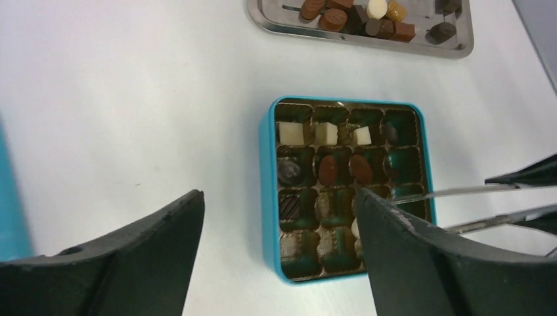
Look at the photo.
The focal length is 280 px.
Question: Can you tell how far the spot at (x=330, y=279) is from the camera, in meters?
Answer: 0.271 m or so.

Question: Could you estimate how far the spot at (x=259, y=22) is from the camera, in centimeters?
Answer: The spot at (x=259, y=22) sits about 34.2 cm away.

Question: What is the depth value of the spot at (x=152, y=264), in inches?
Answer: I'd estimate 3.5 in.

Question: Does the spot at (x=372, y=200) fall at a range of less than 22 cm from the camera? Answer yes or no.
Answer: Yes.

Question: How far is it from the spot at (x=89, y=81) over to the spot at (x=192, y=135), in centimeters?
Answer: That's roughly 11.6 cm.

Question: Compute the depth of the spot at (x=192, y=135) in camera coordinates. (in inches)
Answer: I'd say 12.2 in.

